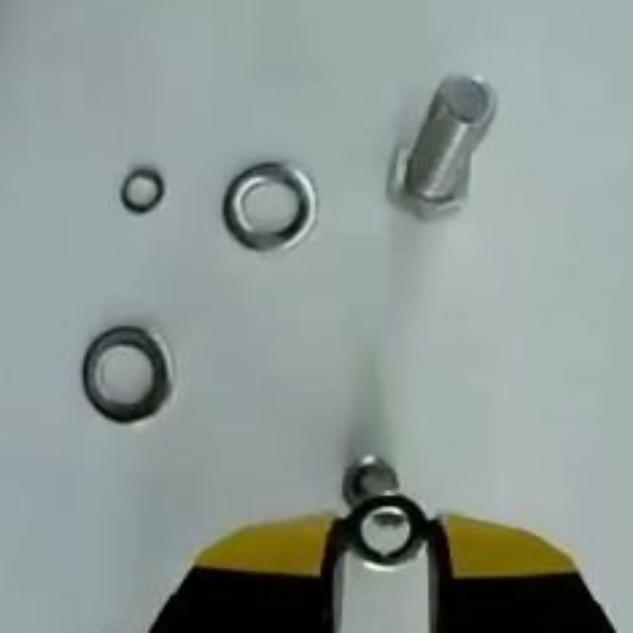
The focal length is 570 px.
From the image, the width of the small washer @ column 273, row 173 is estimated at 3.4 centimetres.
